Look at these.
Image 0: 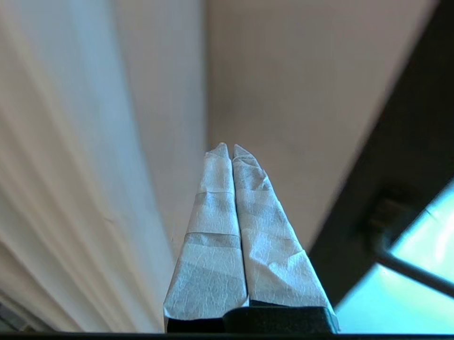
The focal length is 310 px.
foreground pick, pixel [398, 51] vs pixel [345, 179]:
pixel [398, 51]
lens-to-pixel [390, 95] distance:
323 mm
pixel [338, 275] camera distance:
557 mm
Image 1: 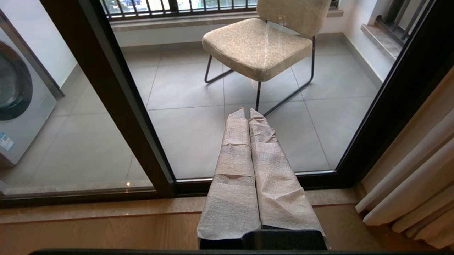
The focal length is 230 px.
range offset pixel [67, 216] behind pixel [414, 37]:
604 mm
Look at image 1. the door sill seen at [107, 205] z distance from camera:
1233 mm
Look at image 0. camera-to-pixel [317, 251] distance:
540 mm
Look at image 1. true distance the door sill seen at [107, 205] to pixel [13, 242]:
442 mm
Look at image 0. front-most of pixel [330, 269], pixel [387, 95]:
pixel [387, 95]
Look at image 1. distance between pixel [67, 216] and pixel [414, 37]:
1601 mm
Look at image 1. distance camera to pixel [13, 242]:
1143 mm
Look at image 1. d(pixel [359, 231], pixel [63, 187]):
1566 mm
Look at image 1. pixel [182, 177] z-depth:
1257 mm
